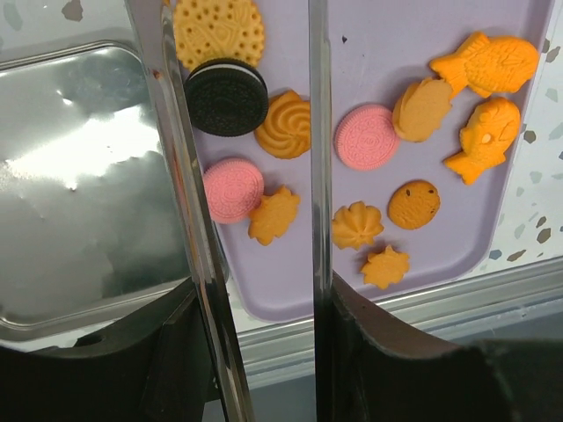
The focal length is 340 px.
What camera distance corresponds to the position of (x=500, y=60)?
0.655 feet

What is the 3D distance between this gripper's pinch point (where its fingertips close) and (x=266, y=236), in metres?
0.088

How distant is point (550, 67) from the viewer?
9.07 inches

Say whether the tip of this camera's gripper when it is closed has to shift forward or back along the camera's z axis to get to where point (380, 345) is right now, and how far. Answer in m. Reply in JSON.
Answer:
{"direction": "back", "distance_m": 0.083}

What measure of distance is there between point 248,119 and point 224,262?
0.114m

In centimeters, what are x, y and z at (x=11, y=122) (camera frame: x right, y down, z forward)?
(-15.2, -5.0, 18.7)

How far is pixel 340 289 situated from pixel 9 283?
25.9 cm

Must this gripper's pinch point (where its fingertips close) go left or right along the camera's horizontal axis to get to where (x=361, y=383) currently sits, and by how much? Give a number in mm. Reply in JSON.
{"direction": "right", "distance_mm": 23}

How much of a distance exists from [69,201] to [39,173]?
0.024m

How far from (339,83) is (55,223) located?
20.5 cm

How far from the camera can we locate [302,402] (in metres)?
0.403

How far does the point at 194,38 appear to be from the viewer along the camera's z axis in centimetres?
17.0

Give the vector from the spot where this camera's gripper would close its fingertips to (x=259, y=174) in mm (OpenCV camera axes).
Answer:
(-10, -50, 74)

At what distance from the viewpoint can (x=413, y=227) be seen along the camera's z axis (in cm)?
27.4

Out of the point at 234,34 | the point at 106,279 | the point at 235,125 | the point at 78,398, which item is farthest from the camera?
the point at 106,279

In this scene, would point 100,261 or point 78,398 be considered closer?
point 78,398

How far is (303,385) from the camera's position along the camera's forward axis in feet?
1.258

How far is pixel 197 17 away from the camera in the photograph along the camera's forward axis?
6.55 inches

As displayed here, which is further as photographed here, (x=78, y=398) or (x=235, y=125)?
(x=235, y=125)

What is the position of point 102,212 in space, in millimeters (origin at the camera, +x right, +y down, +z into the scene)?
(-123, -1, 226)

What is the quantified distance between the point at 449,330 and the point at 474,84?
0.274m

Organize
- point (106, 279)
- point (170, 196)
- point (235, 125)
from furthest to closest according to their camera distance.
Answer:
1. point (106, 279)
2. point (170, 196)
3. point (235, 125)

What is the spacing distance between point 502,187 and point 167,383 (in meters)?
0.278

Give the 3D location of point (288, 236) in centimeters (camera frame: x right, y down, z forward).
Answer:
(0.1, 1.7, 26.3)

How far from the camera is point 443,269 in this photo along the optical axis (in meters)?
0.316

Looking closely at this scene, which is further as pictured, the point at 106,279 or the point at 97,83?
the point at 106,279

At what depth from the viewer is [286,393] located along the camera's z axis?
38.6cm
